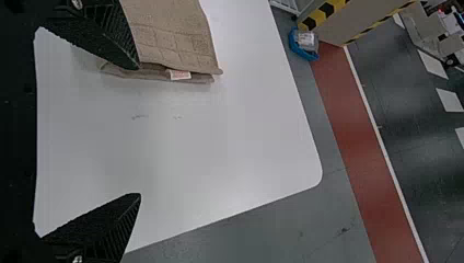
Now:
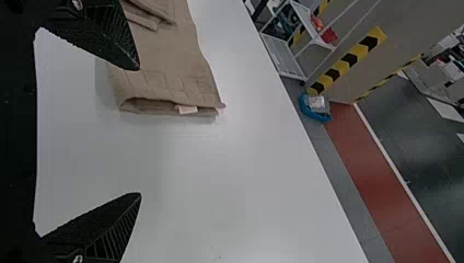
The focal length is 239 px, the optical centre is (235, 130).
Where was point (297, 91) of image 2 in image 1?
[287, 26]
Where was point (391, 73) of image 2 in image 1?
[386, 16]
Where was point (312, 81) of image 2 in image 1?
[304, 16]
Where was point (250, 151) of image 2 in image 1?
[218, 40]
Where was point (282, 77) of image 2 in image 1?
[274, 8]
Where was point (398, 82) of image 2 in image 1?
[394, 31]
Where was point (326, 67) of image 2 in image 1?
[321, 1]
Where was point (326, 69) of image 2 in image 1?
[321, 3]
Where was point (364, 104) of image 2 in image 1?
[355, 49]
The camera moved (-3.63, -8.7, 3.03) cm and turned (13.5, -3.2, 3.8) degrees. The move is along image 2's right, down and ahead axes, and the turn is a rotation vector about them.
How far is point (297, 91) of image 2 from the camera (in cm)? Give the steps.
Match in image 1: (287, 26)
Lens distortion: small
Corrected for the turn = (287, 26) rotated by (-13.5, 3.2, -3.8) degrees = (292, 84)
Parallax in y = 84 - 91 = -7 px, too small to triangulate
Depth by eye ≈ 227.6 cm
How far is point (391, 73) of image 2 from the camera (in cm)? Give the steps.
Match in image 1: (386, 16)
Lens distortion: small
Corrected for the turn = (386, 16) rotated by (-13.5, 3.2, -3.8) degrees = (386, 67)
Parallax in y = 67 - 73 = -6 px, too small to triangulate
Depth by eye ≈ 243.8 cm
